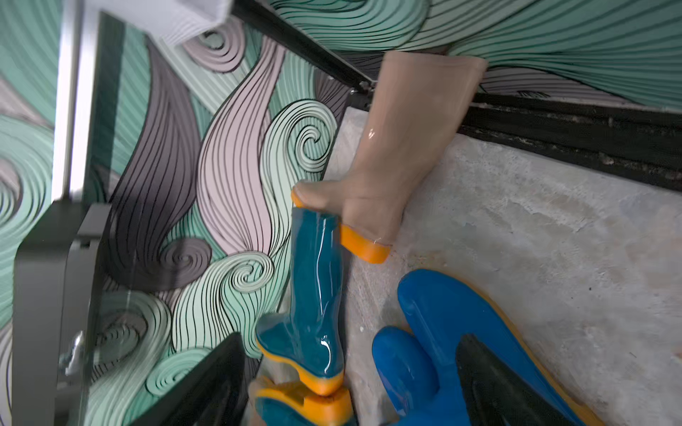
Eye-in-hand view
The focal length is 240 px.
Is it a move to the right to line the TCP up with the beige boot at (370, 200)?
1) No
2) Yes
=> 2
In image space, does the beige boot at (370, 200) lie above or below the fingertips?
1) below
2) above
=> 2
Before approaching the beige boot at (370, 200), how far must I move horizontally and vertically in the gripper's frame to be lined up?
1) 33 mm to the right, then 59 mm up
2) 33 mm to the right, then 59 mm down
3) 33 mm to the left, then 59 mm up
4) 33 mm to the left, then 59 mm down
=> 2
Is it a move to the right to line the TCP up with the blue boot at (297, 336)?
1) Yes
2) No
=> 2
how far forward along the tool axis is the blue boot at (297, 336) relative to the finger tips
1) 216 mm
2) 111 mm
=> 1
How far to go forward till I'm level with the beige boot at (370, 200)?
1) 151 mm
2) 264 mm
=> 2
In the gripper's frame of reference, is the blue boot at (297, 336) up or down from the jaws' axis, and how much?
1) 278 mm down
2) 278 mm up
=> 1
